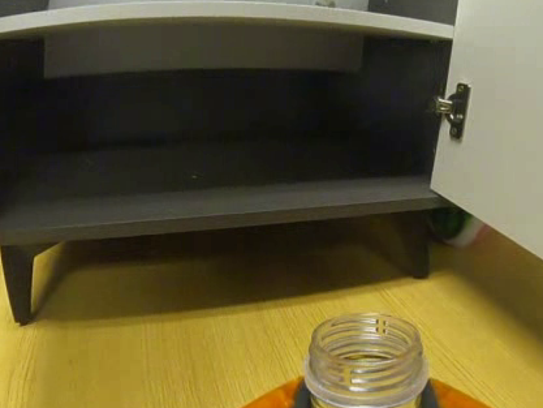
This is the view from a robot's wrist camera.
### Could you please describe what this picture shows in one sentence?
A clear threaded container neck is in the foreground, in front of a dark cabinet with a white door standing open and an empty lower compartment, on a yellowish wood-look floor.

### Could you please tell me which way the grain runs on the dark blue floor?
The floor is a yellowish wood tone, not dark blue.

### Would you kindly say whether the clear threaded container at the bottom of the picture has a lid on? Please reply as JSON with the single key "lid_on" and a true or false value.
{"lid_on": false}

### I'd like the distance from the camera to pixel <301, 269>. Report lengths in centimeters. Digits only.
48.0

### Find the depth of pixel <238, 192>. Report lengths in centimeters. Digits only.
40.5

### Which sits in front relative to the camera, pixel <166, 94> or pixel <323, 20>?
pixel <323, 20>

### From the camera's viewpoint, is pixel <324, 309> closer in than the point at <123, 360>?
no

